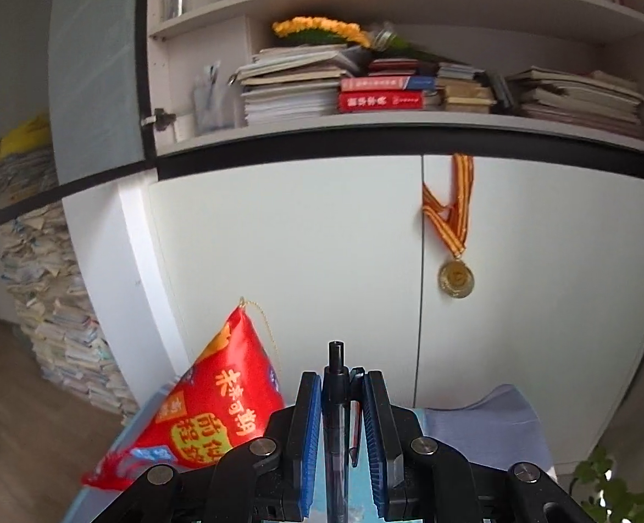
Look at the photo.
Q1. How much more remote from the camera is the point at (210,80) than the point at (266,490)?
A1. 479 millimeters

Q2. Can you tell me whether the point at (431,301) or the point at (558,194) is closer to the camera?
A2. The point at (558,194)

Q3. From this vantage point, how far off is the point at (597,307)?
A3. 479 millimeters

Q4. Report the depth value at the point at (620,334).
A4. 479 millimeters

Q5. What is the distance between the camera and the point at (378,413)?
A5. 87 millimeters

